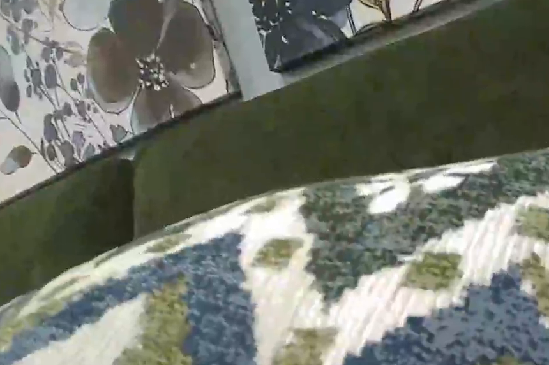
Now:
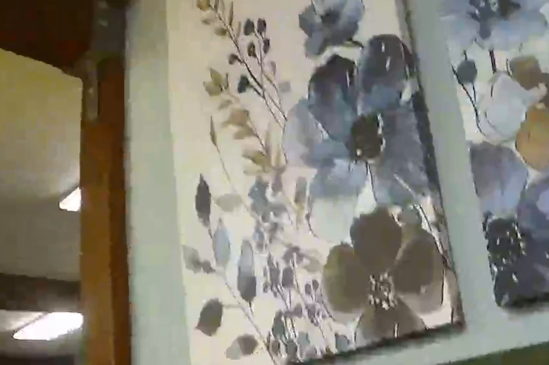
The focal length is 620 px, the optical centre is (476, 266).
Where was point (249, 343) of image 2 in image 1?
[23, 154]
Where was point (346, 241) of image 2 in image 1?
[106, 26]
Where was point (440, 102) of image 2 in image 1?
out of view
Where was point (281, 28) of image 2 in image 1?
out of view
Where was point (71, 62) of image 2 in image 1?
out of view
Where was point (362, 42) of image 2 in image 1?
out of view
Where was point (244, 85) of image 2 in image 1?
out of view
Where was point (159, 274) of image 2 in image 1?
out of view
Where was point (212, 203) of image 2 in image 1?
out of view
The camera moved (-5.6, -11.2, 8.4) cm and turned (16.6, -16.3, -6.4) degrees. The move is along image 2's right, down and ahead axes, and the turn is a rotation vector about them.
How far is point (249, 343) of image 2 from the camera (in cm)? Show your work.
Match in image 1: (23, 154)
Lens distortion: too large to triangulate
Depth ~ 147.3 cm
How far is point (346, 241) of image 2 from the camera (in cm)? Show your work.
Match in image 1: (106, 26)
Lens distortion: too large to triangulate
Depth ~ 135.0 cm
